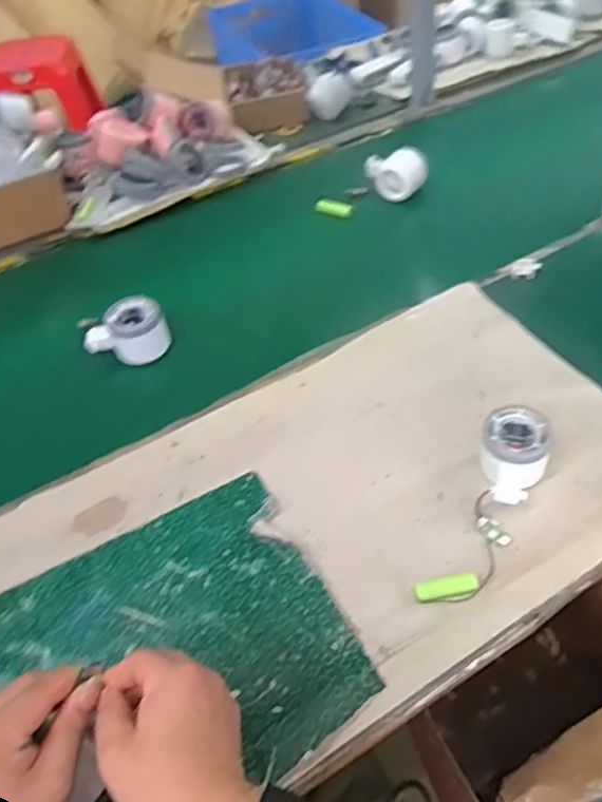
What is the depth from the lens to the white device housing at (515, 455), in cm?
55.5
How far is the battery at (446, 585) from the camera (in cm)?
49.6
